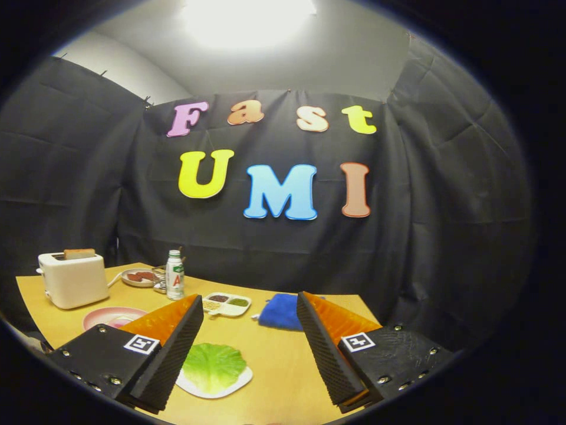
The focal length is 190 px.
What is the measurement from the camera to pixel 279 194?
671 mm

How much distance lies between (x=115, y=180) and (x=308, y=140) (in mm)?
1006

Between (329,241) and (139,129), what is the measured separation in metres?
1.04

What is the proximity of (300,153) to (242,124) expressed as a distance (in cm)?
27.0

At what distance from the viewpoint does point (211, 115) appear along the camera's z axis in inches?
26.25

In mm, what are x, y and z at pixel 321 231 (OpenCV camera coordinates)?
(133, 72, 646)

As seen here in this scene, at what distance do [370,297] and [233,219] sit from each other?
0.65 metres

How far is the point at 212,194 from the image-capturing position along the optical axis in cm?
68.4

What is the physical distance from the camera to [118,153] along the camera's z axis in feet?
2.19

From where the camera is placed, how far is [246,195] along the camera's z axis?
2.233 ft

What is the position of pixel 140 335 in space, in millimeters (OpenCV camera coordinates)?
(-64, 69, 50)

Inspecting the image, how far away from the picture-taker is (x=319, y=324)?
0.09 meters

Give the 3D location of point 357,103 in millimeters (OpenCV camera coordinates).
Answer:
(354, -543, 648)

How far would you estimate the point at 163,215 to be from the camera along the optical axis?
0.70 meters

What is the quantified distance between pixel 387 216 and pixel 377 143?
0.32 metres

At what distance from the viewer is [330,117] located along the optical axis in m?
0.66

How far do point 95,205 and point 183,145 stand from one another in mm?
607

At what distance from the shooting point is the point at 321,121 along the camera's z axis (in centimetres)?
63.7
